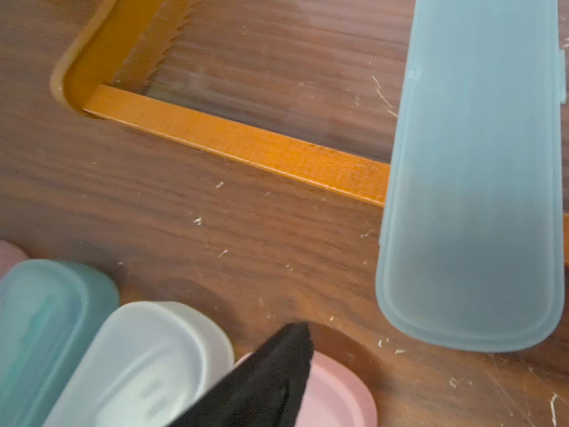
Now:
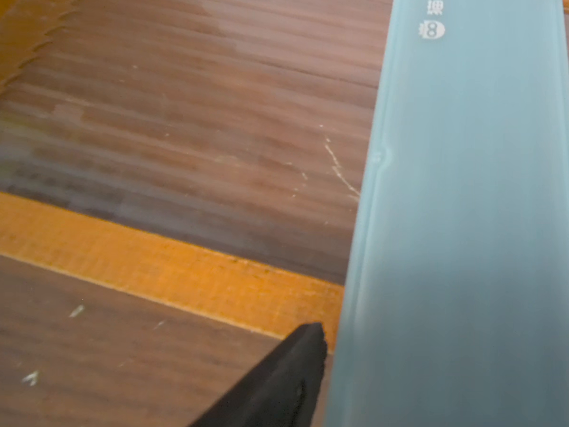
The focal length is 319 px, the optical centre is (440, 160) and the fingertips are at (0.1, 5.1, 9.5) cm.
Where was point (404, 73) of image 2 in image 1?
[430, 14]
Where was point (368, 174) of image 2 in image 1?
[405, 86]
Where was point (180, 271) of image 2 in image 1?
[280, 151]
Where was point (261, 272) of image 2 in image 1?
[329, 152]
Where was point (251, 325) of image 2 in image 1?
[323, 183]
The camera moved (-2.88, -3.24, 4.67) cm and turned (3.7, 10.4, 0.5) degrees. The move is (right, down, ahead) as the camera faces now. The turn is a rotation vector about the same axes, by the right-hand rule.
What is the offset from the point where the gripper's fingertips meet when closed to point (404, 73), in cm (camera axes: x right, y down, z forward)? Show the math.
In image 1: (430, 14)
Lens distortion: small
Without the rotation = (430, 14) rotated by (-3.7, -10.4, -0.5) degrees = (371, 36)
Parallax in y = 36 - 73 = -37 px
Pixels from centre = 36 - 160 = -124 px
Depth = (focal length · move down - pixels from centre · move ahead) / parallax = (319 · (-3.24) - (-124) · 4.67) / (-37) = (-1033.56 - (-579.08)) / (-37) = -454.48 / (-37) = 12.3 cm
Right of the camera ≈ -1.4 cm
Down from the camera ≈ -3.1 cm
From the fingertips = (right, down, depth) - fingertips = (-1.4, -3.1, 12.3) - (0.1, 5.1, 9.5) = (-1.5, -8.2, 2.8) cm
Is that point where the fingertips would close? no
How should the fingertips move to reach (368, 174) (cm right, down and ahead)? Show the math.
In image 1: (405, 86)
Lens distortion: small, but non-square pixels can throw off triangulation
Depth by eye ≈ 11.5 cm
Right of the camera = (x - centre x) · depth / focal length = (368 - 440) · 11.5 / 319 = -2.6 cm
Down from the camera = (y - centre y) · depth / focal length = (174 - 160) · 11.5 / 319 = 0.5 cm
From the fingertips = (right, down, depth) - fingertips = (-2.6, 0.5, 11.5) - (0.1, 5.1, 9.5) = (-2.7, -4.6, 2.0) cm
Is that point where the fingertips would close? no
